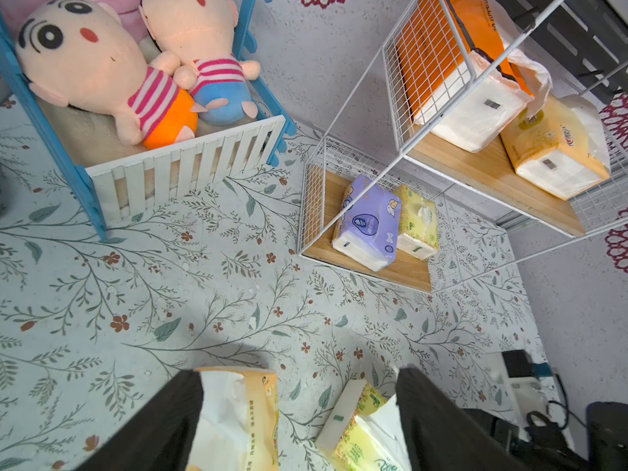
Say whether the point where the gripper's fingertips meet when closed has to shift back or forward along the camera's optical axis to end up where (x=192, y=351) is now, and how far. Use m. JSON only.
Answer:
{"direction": "forward", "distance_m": 0.218}

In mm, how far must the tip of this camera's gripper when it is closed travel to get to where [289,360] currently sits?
291

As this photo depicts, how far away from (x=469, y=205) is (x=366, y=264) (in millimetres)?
483

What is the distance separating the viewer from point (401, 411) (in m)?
0.097

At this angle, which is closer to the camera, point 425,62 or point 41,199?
point 425,62

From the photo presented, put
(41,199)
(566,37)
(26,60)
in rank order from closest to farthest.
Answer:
(26,60), (41,199), (566,37)

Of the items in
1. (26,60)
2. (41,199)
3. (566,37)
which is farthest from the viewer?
(566,37)

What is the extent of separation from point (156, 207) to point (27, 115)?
194 millimetres

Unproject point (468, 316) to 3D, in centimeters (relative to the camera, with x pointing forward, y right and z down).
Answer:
(57.8, 33.2, 16.4)

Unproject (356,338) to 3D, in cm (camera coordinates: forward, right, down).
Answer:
(42.6, 6.8, 15.5)

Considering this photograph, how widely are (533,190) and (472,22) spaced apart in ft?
0.679

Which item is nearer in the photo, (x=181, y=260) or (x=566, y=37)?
(x=181, y=260)

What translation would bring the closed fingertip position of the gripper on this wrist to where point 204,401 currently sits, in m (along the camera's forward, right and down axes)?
(0.142, -0.097, 0.092)

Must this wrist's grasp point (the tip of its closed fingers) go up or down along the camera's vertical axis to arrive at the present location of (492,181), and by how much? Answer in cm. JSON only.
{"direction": "up", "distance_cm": 10.6}

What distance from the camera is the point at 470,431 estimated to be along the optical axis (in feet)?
0.207

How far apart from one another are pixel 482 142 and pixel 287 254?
0.293 m

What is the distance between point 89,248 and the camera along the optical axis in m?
0.307

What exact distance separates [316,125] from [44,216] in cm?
52.5

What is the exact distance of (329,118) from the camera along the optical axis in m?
0.629

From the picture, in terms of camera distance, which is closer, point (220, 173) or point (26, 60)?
point (26, 60)

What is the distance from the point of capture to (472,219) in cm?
74.7

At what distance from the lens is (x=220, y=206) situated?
40.8 centimetres

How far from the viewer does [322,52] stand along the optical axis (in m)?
0.517

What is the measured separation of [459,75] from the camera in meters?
0.219

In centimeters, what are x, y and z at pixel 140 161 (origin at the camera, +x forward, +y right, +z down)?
(27.7, -18.7, -7.4)

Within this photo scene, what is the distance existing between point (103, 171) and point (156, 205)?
109 mm

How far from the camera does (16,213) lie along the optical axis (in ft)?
0.942
